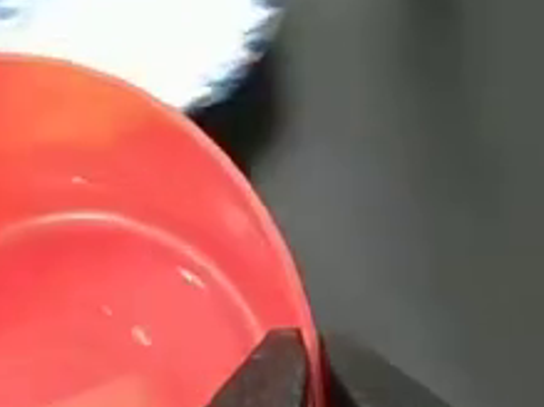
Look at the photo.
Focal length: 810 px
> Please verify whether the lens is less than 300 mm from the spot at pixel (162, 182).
Yes.
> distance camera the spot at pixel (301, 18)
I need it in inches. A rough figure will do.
Approx. 17 in.
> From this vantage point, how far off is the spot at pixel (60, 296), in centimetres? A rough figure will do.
Approx. 15 cm.
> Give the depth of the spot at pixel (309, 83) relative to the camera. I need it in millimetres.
Approx. 402 mm.
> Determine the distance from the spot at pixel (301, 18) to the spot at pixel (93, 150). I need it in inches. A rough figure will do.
Approx. 12 in.
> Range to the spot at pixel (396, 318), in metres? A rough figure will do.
Approx. 0.32 m.
